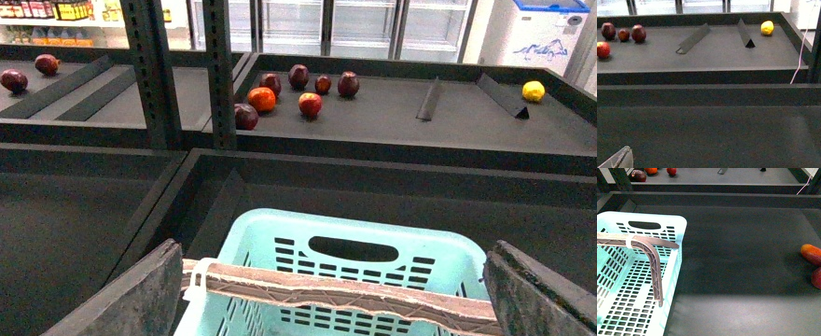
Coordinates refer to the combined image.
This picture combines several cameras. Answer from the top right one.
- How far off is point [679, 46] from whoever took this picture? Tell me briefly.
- Looks like 122 cm.
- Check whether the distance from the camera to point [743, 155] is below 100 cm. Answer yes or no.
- yes
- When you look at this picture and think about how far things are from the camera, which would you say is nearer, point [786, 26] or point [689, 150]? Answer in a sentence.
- Point [689, 150] is closer to the camera.
